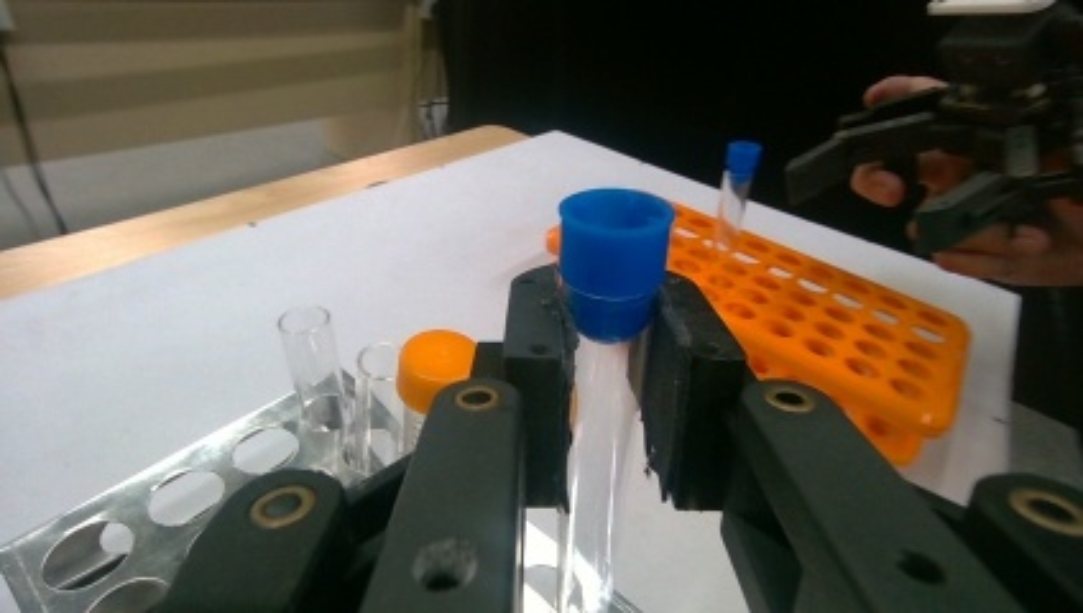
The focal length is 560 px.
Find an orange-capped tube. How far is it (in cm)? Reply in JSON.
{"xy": [438, 351], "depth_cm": 13.6}
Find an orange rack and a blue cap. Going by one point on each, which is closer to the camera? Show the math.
Orange rack: pixel (833, 333), depth ≈ 31.3 cm
Blue cap: pixel (629, 256), depth ≈ 8.8 cm
Compare the depths: 8.8 < 31.3
Answer: blue cap
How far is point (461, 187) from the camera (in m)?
0.522
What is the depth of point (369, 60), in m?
1.672
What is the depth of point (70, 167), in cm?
138.1
